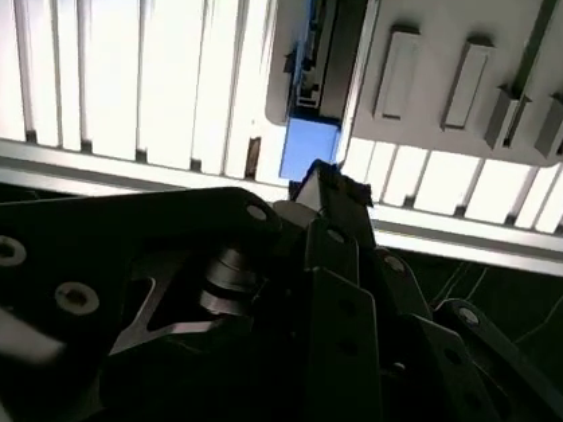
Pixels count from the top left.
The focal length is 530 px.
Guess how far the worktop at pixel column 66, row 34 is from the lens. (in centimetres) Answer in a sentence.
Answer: Seen from the camera, the worktop at pixel column 66, row 34 lies at a depth of 34.9 centimetres.
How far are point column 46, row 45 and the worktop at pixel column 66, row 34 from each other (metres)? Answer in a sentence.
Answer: Point column 46, row 45 and the worktop at pixel column 66, row 34 are 0.016 metres apart.
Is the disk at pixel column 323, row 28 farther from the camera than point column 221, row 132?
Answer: no
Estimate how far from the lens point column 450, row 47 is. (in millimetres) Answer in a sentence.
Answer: In this image, the depth of point column 450, row 47 is roughly 330 millimetres.
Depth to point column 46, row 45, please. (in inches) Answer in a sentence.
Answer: From the viewpoint of this photo, point column 46, row 45 is 13.9 inches away.
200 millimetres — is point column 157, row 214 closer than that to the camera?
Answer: yes
